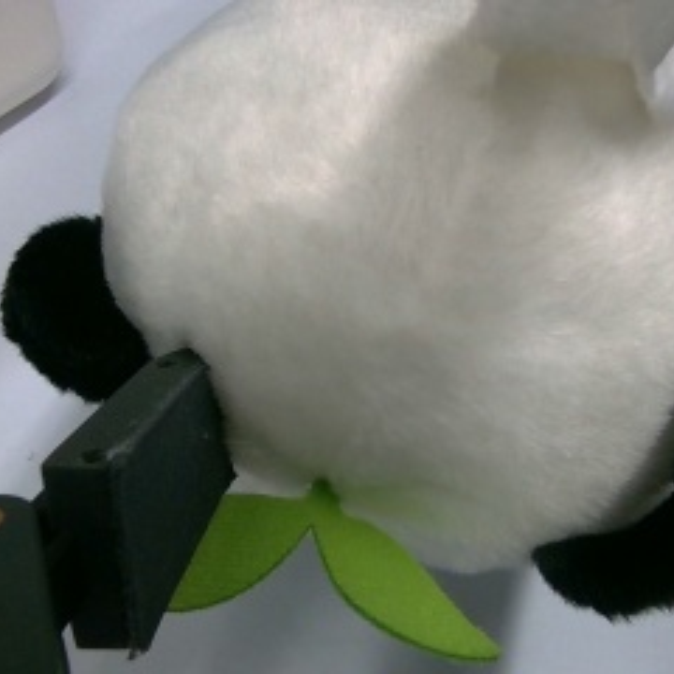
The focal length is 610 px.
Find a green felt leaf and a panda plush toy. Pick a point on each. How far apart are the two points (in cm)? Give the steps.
Green felt leaf: pixel (388, 588), depth ≈ 8.5 cm
Panda plush toy: pixel (433, 220), depth ≈ 7.8 cm
Difference across the image ≈ 5.1 cm
Depth difference = 8.5 - 7.8 = 0.7 cm
Total distance = √(difference across the image² + depth difference²) = √(5.1² + 0.7²) = 5.1 cm
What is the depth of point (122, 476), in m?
0.063
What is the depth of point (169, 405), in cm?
7.6
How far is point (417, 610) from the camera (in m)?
0.083
